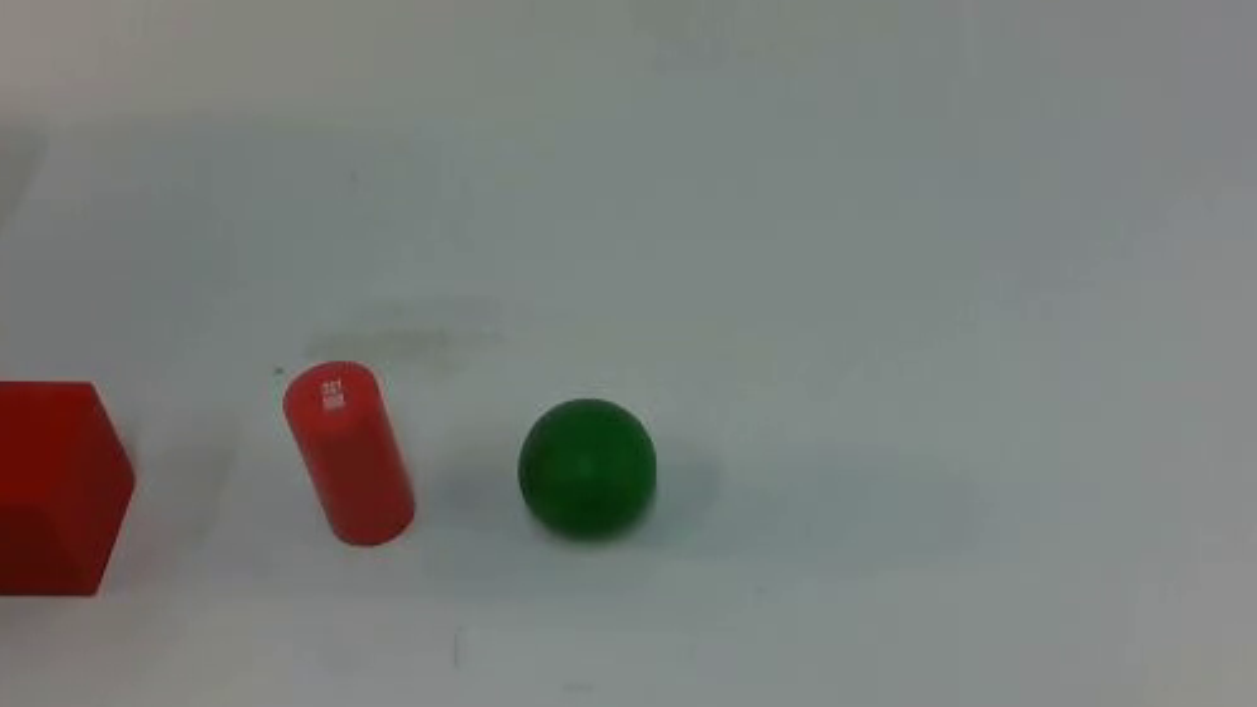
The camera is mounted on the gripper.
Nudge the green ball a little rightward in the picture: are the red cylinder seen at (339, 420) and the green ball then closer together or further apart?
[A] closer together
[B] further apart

B

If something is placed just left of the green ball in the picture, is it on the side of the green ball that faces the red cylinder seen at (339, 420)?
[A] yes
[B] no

A

